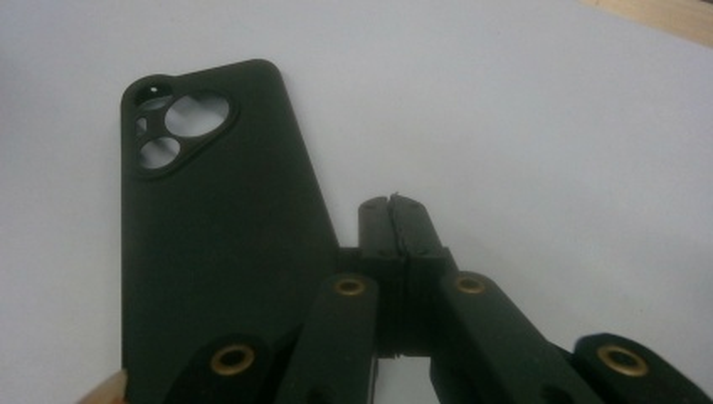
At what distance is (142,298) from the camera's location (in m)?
0.125

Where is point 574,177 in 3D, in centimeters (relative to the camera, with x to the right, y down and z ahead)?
(9.6, -1.1, 16.0)

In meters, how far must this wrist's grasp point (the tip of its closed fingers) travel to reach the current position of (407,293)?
0.038

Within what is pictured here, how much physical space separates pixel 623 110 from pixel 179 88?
22.0 centimetres

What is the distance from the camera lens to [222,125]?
16.4 centimetres

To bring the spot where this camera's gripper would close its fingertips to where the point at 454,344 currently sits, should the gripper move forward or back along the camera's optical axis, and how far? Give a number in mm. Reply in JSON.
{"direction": "back", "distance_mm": 49}

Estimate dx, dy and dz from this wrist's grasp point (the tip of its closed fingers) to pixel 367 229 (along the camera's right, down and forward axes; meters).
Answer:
(-0.006, 0.000, -0.026)

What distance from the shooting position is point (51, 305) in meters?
0.134

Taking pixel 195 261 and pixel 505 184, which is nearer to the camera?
pixel 195 261

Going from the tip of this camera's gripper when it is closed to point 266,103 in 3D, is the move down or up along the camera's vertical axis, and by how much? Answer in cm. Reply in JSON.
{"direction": "up", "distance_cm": 5.3}

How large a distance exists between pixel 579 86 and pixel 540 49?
0.033m

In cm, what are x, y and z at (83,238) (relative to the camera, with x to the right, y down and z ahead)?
(-11.2, 1.5, 14.8)

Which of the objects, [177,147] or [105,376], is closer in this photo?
[105,376]

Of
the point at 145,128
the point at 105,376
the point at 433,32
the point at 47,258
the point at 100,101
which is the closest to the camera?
the point at 105,376

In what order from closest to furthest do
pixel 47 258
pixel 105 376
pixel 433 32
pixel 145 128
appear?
1. pixel 105 376
2. pixel 47 258
3. pixel 145 128
4. pixel 433 32

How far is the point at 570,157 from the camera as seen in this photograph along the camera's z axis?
166mm

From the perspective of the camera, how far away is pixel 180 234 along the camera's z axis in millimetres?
138

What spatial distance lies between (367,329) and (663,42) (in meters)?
0.256

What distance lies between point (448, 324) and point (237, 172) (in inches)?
4.47

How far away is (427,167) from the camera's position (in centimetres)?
16.4

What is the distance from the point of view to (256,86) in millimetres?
179

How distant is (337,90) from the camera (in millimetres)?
191

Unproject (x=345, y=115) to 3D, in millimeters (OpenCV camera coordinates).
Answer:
(-5, -43, 181)

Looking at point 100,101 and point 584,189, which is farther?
point 100,101

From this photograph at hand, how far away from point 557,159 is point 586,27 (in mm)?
109

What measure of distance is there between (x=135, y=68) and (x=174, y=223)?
11.7 centimetres

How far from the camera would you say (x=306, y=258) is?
0.407 ft
